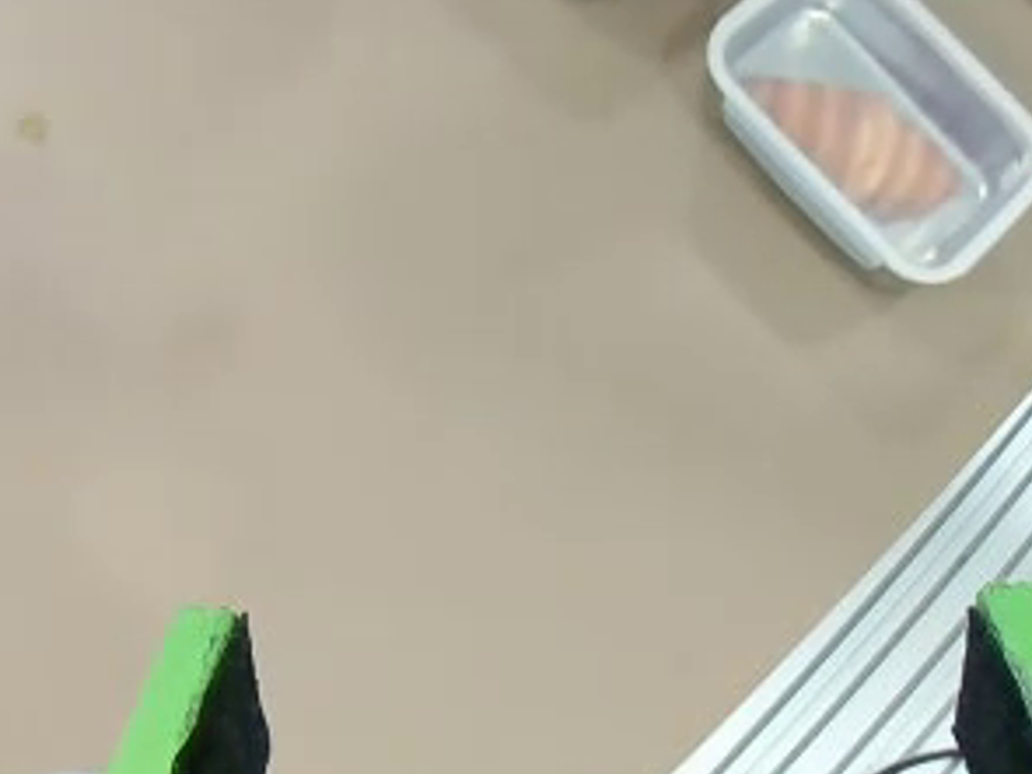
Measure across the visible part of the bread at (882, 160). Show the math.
Actual span ~ 10.7 cm
Endpoints: (802, 80), (931, 209)
Span in the image = sqrt((931 - 802)**2 + (209 - 80)**2) = 182 px
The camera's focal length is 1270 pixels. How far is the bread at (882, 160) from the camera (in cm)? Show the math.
Distance from the camera = focal length * actual span / span in the image = 1270 * 10.7 / 182 = 74.7 cm
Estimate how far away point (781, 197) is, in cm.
72.7
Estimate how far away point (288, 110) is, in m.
0.692
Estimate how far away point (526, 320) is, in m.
0.683
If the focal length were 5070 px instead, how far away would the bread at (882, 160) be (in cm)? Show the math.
Distance from the camera = focal length * actual span / span in the image = 5070 * 10.7 / 182 = 298.1 cm
